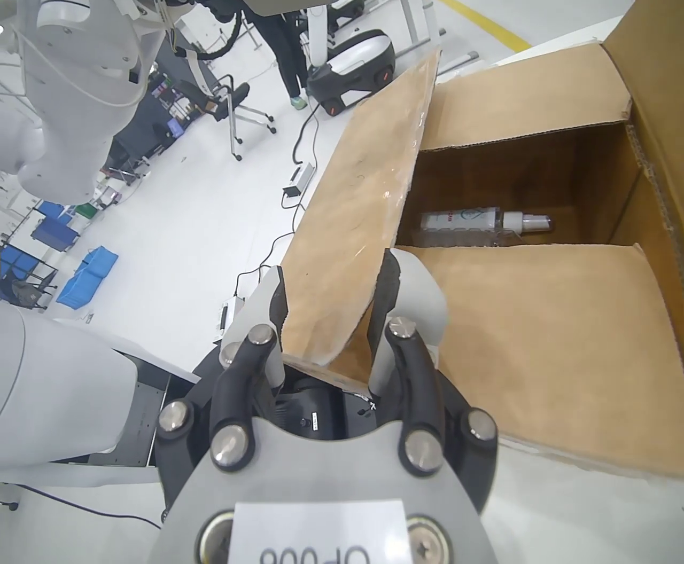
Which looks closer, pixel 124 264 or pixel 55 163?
pixel 55 163

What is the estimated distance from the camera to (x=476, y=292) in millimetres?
148

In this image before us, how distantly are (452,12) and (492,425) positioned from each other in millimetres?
3305

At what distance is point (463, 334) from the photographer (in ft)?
0.45

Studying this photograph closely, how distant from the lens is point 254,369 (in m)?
0.07

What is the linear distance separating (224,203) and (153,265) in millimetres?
816

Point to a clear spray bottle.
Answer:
(464, 220)

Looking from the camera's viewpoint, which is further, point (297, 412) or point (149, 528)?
point (149, 528)

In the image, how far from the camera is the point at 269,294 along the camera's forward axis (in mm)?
110

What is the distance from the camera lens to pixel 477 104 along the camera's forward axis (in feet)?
0.65

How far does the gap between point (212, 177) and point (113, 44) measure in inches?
105.00

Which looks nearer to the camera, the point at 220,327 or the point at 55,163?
the point at 55,163

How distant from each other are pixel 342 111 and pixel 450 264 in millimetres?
2250

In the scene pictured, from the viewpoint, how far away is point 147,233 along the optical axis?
2575 millimetres

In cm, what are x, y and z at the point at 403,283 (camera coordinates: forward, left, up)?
(9.9, -2.8, -0.4)

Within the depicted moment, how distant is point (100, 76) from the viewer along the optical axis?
0.768ft

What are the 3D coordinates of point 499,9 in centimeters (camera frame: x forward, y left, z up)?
(177.7, -134.6, 209.2)

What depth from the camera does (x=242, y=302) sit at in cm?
138.0
